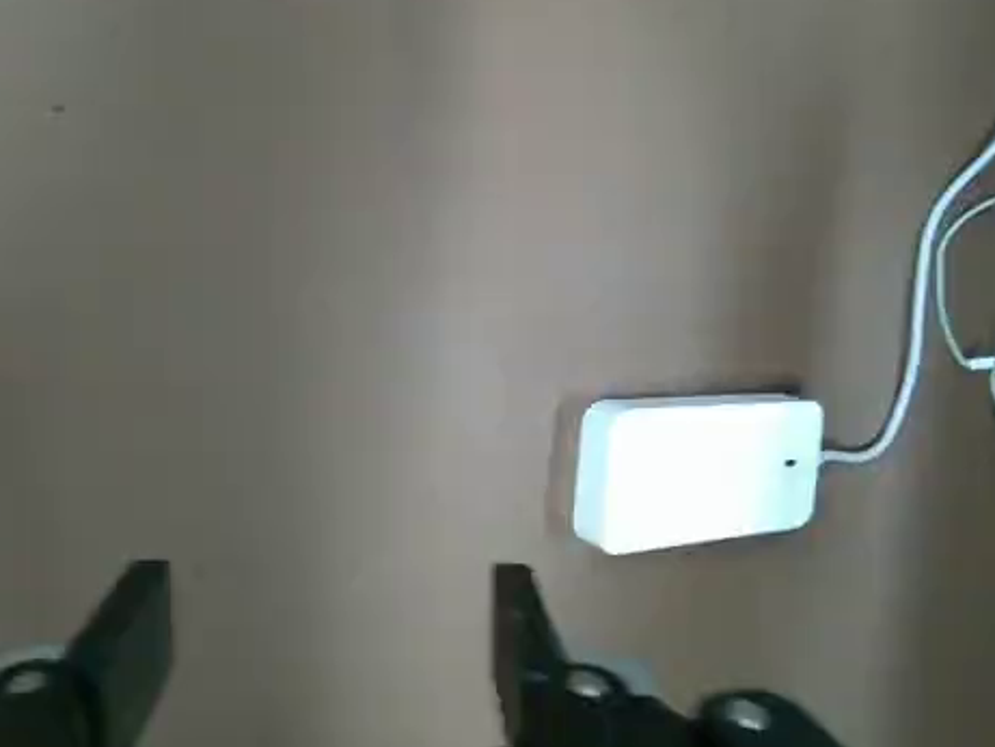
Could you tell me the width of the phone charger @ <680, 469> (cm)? Around 9.1 centimetres across.
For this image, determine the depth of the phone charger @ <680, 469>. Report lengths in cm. It's about 49.9 centimetres away.
